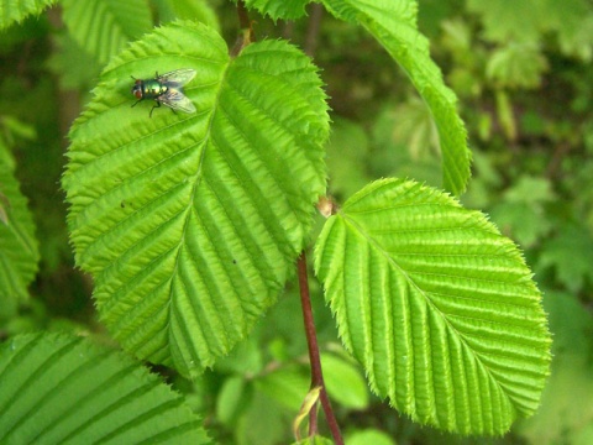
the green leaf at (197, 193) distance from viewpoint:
153 millimeters.
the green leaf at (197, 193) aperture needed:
40 millimeters.
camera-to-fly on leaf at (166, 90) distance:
151 millimeters.
